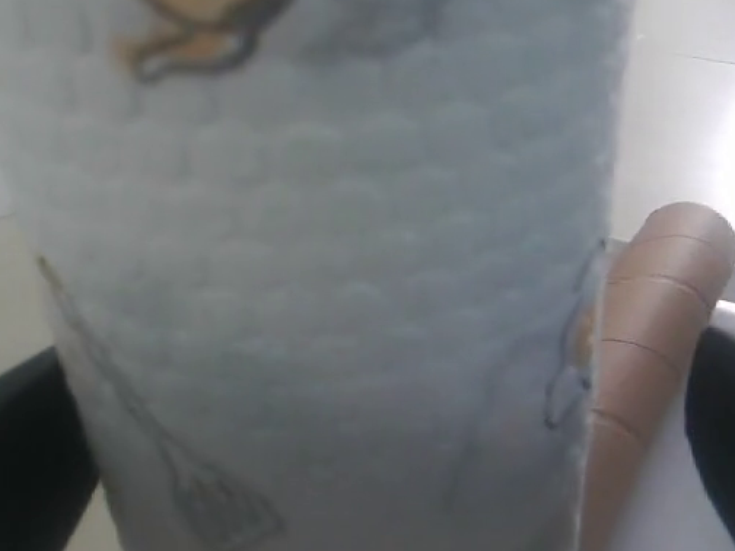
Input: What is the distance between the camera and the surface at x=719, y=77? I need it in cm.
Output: Approximately 65cm.
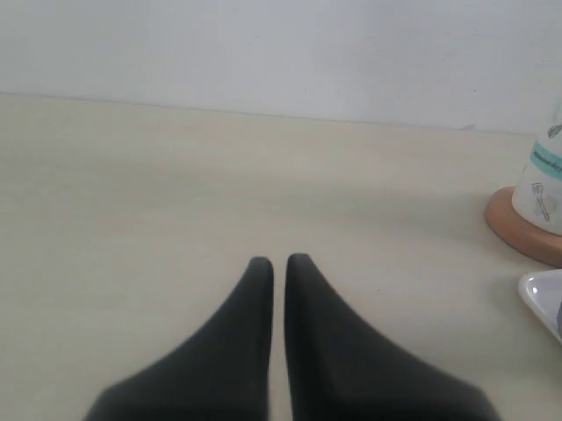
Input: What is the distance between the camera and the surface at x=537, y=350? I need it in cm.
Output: Approximately 34cm.
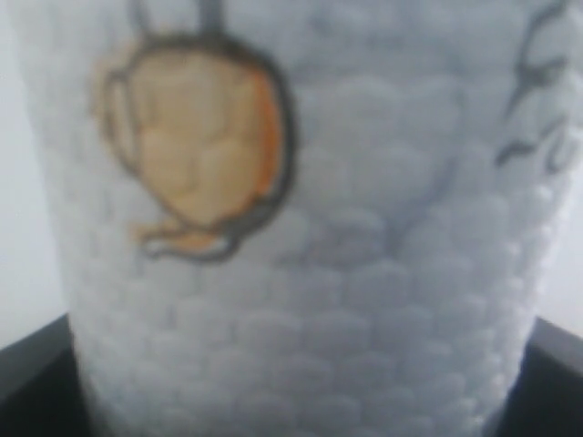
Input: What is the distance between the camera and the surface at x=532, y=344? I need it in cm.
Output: Approximately 7cm.
